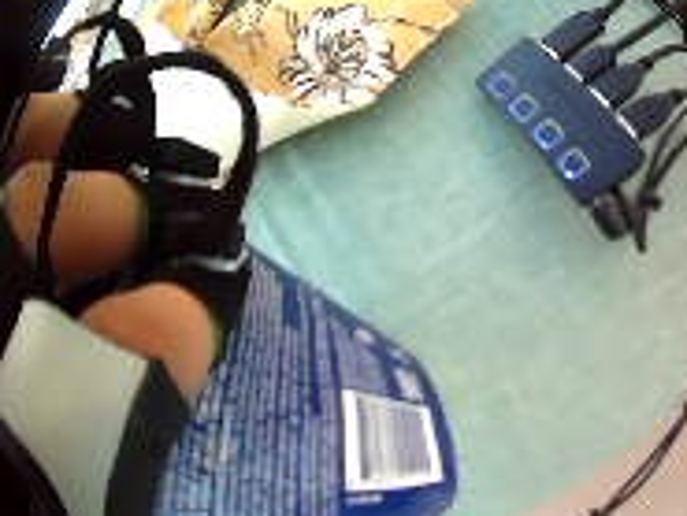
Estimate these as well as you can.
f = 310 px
Operator: Camera distance of the surface at column 666, row 454? Give it in cm.
Robot: Approx. 10.4 centimeters.
Operator: Compare the depth of the surface at column 532, row 484 and the surface at column 636, row 280; which is closer to the camera?
Robot: The surface at column 636, row 280.
Operator: What's the length of the vector from the surface at column 544, row 287 to the surface at column 532, row 484? Give it in cm.
Robot: Approx. 16.0 centimeters.
Operator: Has the surface at column 414, row 165 got more than 8 centimeters of space between it and the camera? (Y/N)
Robot: Y.
Operator: Not the pixel distance, the real one: how far is the surface at column 666, row 454 from the surface at column 636, row 280? Give it in cm.
Robot: Approx. 16.8 centimeters.
Operator: what is distance of the surface at column 484, row 27 to the camera
Give it in cm.
Robot: Approx. 14.0 centimeters.
